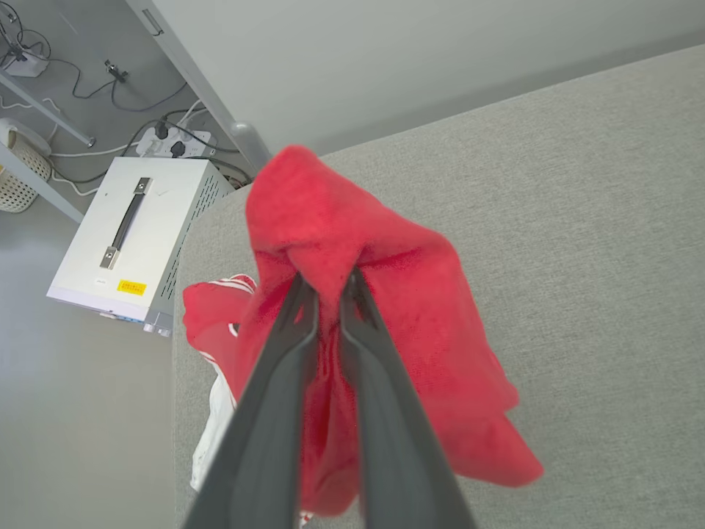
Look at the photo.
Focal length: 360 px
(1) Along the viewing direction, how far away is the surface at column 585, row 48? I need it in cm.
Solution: Roughly 50.5 cm
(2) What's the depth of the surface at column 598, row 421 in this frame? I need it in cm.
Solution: Roughly 23.7 cm
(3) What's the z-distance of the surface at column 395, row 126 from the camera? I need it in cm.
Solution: Roughly 60.1 cm
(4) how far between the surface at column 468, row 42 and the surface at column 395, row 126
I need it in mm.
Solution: Roughly 162 mm
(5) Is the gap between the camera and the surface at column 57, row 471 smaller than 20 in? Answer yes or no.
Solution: No
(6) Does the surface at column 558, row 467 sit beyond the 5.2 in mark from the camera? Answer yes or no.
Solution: Yes
